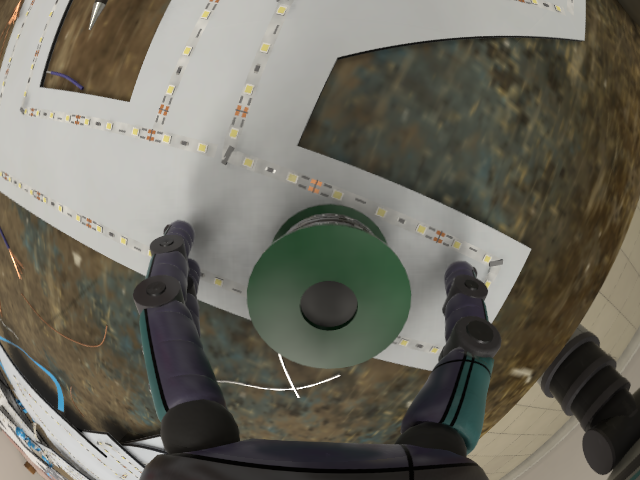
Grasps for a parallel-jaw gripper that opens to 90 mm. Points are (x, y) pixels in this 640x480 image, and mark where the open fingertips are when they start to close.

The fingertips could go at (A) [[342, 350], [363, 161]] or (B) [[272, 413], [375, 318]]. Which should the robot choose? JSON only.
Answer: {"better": "A", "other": "finger_hits_object"}

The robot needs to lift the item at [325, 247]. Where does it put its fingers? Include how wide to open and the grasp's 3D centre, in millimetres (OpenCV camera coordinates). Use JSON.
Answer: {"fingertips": [[235, 266], [418, 265]], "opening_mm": 68, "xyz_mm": [3, 10, 101]}

